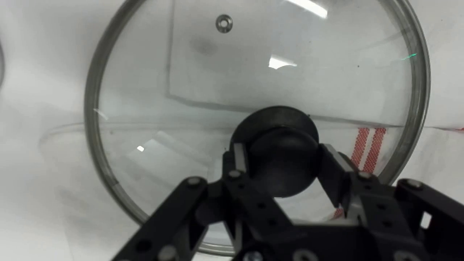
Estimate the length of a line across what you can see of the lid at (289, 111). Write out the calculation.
True span ≈ 27.4 cm
Edge pixels: (85, 111), (425, 111)
Span in pixels = 425 − 85 = 340 px
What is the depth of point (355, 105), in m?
0.219
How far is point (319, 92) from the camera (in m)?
0.212
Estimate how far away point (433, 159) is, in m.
0.246
